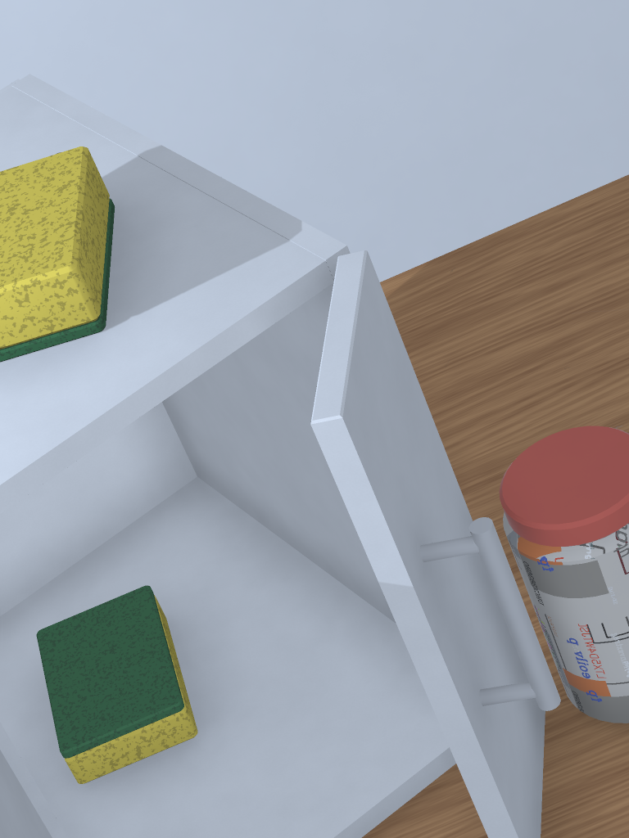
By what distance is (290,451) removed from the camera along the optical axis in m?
1.294

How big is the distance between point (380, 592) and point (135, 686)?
0.144 m

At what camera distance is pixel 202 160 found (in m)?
1.713

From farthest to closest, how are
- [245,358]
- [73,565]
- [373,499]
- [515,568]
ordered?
[73,565]
[515,568]
[245,358]
[373,499]

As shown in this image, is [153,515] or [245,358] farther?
[153,515]

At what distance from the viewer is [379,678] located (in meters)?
1.292

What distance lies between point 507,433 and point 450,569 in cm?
34.2

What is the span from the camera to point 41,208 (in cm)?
112.1

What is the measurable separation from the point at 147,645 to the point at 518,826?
0.282 meters

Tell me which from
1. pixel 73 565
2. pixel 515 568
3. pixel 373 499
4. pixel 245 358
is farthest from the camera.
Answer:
pixel 73 565

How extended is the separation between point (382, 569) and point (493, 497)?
0.373 metres

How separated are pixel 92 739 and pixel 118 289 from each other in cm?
29.1

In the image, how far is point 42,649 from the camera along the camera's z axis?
1361 mm

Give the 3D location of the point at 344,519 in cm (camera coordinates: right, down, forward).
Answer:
(1.6, 5.4, 128.6)

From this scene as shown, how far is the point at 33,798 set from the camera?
1094 millimetres

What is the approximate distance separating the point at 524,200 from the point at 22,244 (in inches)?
29.87

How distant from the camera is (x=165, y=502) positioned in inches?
58.21

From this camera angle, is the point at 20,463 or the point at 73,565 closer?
the point at 20,463

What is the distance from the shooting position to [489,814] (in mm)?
1125

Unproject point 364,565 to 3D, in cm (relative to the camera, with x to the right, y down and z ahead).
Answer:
(2.8, 8.0, 130.4)

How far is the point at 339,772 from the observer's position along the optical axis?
1.246 metres

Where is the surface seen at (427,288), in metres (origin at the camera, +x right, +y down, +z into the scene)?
(0.075, -0.087, 1.589)

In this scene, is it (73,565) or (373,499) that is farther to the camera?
(73,565)
